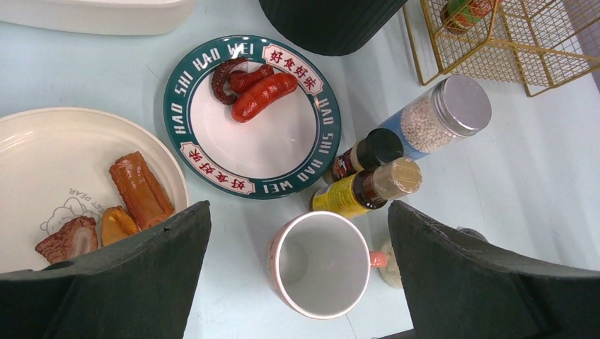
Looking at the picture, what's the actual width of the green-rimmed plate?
0.198 metres.
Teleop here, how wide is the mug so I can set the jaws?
0.084 metres.
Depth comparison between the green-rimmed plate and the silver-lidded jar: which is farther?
The green-rimmed plate.
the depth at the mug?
0.303 metres.
